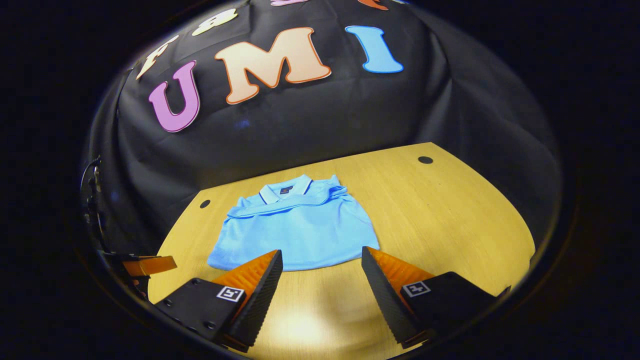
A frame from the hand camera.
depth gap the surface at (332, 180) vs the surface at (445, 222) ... 17.9 cm
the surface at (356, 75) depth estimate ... 41.6 cm
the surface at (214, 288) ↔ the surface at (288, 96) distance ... 54.9 cm
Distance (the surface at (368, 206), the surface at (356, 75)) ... 48.5 cm
